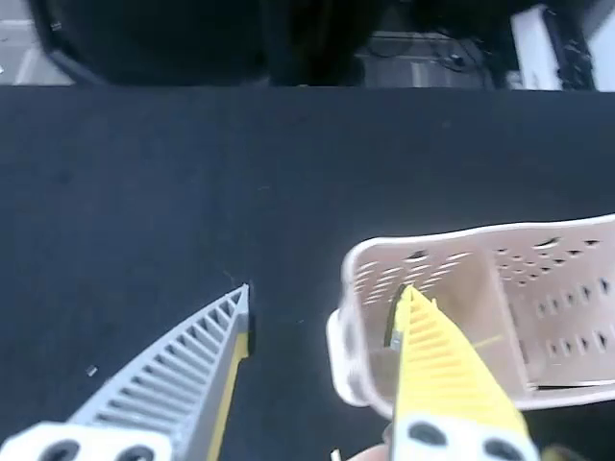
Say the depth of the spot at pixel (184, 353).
9.6 cm

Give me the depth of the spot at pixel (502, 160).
37.6 cm

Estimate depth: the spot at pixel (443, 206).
36.2 cm

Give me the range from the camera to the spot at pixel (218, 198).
36.8 cm

